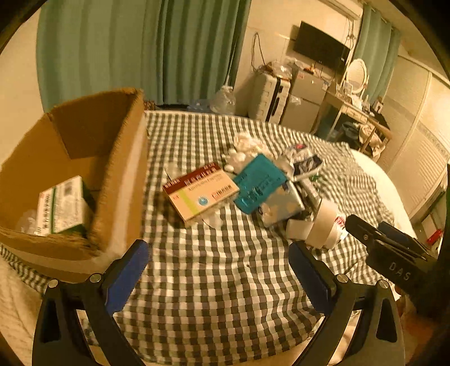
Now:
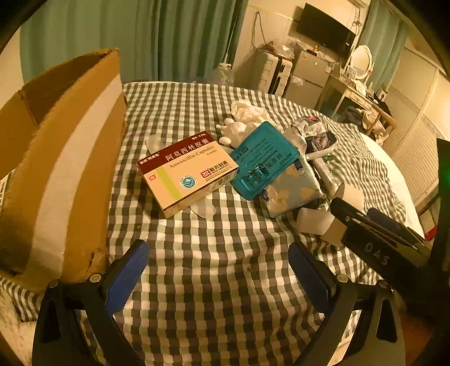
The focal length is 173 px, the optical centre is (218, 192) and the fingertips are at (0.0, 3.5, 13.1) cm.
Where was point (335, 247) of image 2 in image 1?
[320, 250]
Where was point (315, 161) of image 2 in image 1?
[303, 181]
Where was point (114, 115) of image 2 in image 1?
[142, 147]
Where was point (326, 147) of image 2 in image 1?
[312, 169]
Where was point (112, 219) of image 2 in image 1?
[143, 228]
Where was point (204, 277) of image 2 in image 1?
[214, 271]
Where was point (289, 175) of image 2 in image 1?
[278, 195]
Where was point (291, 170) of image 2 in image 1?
[280, 190]
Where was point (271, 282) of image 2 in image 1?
[266, 275]
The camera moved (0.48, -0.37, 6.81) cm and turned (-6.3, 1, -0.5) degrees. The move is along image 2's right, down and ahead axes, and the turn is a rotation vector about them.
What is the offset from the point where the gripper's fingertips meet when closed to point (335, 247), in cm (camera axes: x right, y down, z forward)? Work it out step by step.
In image 1: (320, 250)
Lens distortion: too large to triangulate
Depth ≈ 19.6 cm
Right of the camera ≈ 16.7 cm
Down from the camera ≈ 7.8 cm
From the fingertips = (right, down, depth) - fingertips = (16.7, 7.8, 19.6) - (0.0, 3.5, 13.1) = (16.7, 4.3, 6.5) cm
Between the fingers? no
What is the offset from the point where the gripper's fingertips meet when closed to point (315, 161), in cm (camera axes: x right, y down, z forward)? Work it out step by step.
In image 1: (303, 181)
Lens distortion: too large to triangulate
Depth ≈ 24.4 cm
Right of the camera ≈ 15.6 cm
Down from the camera ≈ -5.0 cm
From the fingertips = (right, down, depth) - fingertips = (15.6, -5.0, 24.4) - (0.0, 3.5, 13.1) = (15.6, -8.5, 11.3) cm
Between the fingers? no
